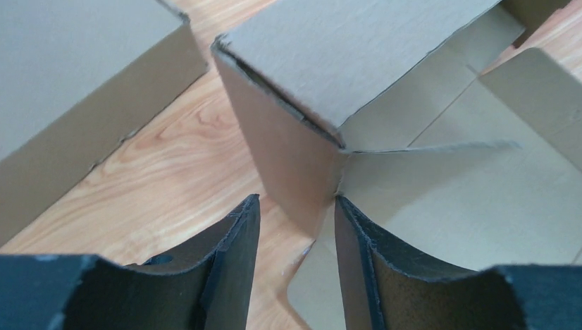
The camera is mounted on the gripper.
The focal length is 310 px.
(1) Say which is more distant from the camera: the surface at [444, 273] or the surface at [192, 16].
Solution: the surface at [192, 16]
(2) How long would a straight line from the surface at [444, 273] to the surface at [370, 166] be? No need to be exact.
Solution: about 0.22 m
(3) Of the surface at [212, 73] and the surface at [281, 104], is the latter farther from the camera? (yes/no)
Solution: no
(4) Using depth, how far is the surface at [192, 16] from the surface at [281, 104]? No need to be exact.
Solution: about 0.28 m
(5) Give the depth of the surface at [446, 103] relative to the camera. No need to be exact.
Solution: about 0.31 m
